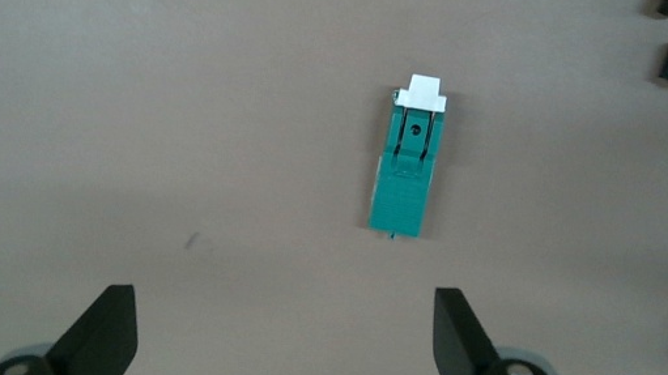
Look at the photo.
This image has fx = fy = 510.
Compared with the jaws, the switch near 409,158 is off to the right.
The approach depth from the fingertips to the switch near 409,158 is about 25.5cm.
